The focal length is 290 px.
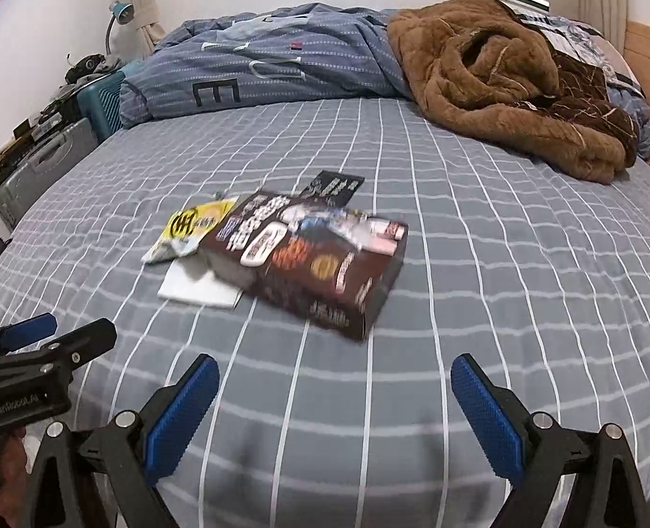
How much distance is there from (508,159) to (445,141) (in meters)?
0.12

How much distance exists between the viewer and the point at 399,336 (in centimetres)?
20.5

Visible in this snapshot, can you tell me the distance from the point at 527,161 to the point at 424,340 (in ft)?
1.48

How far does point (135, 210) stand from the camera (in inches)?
14.68

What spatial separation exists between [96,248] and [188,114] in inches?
26.02

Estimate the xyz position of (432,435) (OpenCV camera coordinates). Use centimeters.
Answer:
(6.5, 10.4, 14.7)

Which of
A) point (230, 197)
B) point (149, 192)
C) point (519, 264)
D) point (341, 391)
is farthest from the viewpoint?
point (149, 192)

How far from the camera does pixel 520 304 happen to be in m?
0.21

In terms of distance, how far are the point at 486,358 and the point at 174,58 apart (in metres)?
1.06

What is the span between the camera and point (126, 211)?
376 mm

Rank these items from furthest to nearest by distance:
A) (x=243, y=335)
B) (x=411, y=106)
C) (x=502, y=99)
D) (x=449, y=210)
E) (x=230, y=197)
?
(x=411, y=106), (x=502, y=99), (x=230, y=197), (x=449, y=210), (x=243, y=335)

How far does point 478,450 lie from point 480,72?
0.70 meters

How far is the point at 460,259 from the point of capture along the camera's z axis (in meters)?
0.26

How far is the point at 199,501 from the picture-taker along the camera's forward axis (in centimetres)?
12.9

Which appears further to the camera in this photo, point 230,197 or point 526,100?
point 526,100

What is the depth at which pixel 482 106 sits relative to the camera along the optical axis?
0.49 metres

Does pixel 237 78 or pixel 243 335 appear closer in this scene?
pixel 243 335

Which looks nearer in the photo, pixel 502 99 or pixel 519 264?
pixel 519 264

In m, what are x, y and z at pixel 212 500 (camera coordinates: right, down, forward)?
(-0.074, 0.147, 0.129)

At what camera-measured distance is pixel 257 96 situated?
2.361ft

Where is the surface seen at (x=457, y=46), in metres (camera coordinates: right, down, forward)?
(0.304, -0.525, 0.501)

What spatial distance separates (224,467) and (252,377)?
0.07 meters

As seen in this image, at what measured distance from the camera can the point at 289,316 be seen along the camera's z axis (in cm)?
22.7
